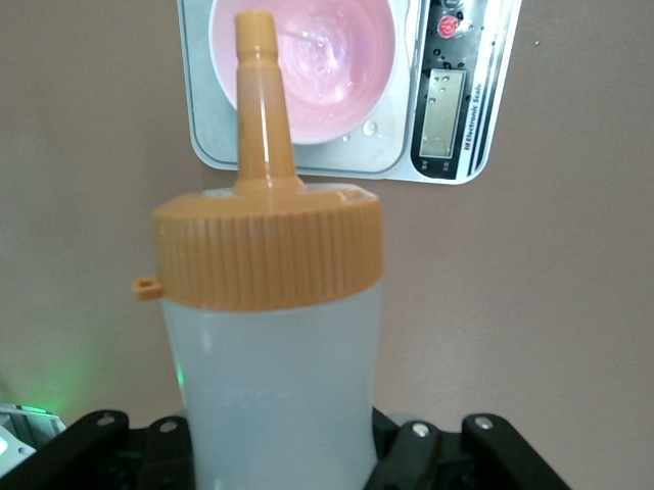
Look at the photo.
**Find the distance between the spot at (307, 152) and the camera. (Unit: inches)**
10.2 in

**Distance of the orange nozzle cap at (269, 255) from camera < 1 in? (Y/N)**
N

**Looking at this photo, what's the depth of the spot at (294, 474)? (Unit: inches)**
3.2 in

